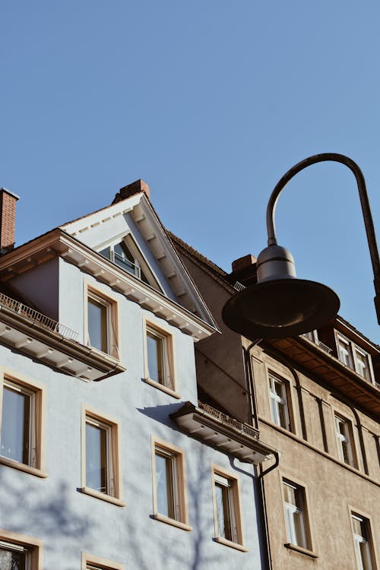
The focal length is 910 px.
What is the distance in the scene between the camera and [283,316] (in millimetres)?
8875

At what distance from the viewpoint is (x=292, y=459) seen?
1072 inches

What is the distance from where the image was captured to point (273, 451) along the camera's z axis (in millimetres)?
25359

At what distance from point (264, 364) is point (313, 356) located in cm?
217

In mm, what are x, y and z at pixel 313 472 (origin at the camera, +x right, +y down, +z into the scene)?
(3781, 5735, 27984)

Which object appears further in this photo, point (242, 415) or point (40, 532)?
point (242, 415)

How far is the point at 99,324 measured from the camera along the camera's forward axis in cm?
2245

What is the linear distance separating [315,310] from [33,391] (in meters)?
11.4

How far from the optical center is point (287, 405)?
28844 millimetres

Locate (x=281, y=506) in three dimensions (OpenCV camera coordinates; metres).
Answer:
(2.58, 6.25, 25.78)

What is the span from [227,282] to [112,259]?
6171 mm

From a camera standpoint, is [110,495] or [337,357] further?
[337,357]

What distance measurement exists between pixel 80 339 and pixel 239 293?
12.8 m

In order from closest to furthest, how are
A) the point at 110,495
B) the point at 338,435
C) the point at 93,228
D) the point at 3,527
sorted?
the point at 3,527 < the point at 110,495 < the point at 93,228 < the point at 338,435

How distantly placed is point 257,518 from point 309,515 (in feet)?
9.12

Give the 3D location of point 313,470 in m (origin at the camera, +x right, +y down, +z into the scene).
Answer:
(3.79, 5.70, 28.03)

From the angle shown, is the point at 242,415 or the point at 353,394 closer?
the point at 242,415

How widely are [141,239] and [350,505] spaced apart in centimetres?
1125

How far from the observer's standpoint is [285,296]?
872 centimetres

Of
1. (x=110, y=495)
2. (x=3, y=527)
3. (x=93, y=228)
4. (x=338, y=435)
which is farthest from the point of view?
(x=338, y=435)

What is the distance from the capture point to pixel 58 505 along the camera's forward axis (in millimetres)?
18172

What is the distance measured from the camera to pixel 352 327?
34.0 meters

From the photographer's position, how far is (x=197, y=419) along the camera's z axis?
75.4ft
